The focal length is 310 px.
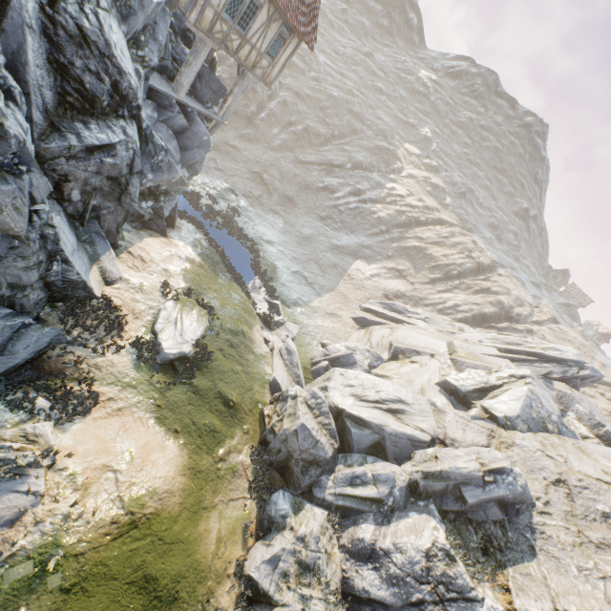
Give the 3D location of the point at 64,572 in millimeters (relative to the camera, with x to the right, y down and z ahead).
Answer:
(-4719, 5224, 5980)

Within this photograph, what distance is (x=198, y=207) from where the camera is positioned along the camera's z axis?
2377 cm

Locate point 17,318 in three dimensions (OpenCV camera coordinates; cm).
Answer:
(-701, 31, 744)

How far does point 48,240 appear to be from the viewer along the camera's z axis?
7648 mm

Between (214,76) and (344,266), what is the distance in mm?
19526

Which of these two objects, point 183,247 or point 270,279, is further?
point 270,279

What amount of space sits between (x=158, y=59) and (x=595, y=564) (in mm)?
25644

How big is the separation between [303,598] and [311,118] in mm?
48585

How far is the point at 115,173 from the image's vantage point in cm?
1005

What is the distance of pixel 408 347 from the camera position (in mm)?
22766

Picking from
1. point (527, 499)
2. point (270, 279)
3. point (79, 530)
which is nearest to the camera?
point (79, 530)

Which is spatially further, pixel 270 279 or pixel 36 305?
pixel 270 279

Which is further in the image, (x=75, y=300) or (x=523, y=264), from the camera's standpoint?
(x=523, y=264)

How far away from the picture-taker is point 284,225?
102ft

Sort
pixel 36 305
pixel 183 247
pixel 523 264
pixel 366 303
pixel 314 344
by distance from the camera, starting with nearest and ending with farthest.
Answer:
pixel 36 305 < pixel 183 247 < pixel 314 344 < pixel 366 303 < pixel 523 264

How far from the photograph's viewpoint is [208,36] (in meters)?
13.7

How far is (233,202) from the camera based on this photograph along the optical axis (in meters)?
27.7

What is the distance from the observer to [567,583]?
9.26 m

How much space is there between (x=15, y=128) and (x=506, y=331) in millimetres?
40618

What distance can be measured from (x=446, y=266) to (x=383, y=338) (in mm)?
19856

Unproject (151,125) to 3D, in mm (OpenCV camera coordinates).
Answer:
(-7582, -8850, 15023)

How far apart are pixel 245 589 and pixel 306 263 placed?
23790mm

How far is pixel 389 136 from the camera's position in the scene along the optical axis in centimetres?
5444
